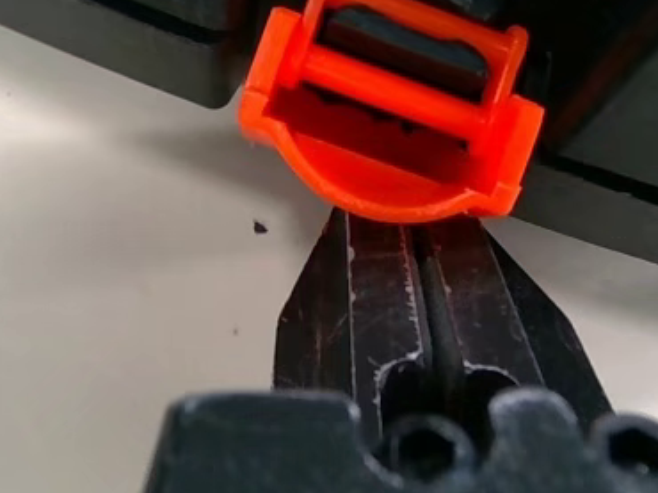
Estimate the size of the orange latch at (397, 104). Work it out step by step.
True span: about 2.7 cm
Edge pixels: (257, 49), (530, 156)
Apparent span = sqrt((530 - 257)^2 + (156 - 49)^2) = 293 px
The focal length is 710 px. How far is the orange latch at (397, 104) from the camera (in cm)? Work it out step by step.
Depth = focal length * true span / apparent span = 710 * 2.7 / 293 = 6.5 cm
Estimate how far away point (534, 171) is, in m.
0.079
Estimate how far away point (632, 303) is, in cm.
10.8
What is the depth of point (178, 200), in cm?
10.3
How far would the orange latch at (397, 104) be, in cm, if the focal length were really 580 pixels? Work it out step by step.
Depth = focal length * true span / apparent span = 580 * 2.7 / 293 = 5.3 cm
